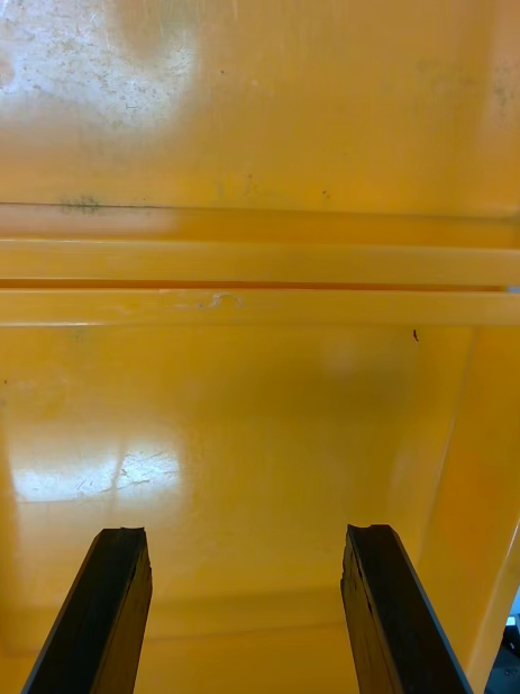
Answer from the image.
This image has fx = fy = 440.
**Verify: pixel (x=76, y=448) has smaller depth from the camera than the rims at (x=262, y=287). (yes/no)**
no

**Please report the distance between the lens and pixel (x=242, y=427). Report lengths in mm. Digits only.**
265

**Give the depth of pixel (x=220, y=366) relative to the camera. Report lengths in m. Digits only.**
0.247

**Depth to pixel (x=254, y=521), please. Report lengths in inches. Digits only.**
11.6

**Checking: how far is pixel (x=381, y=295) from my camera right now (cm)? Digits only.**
17.4

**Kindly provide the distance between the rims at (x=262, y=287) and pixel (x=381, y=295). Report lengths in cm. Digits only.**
4.7

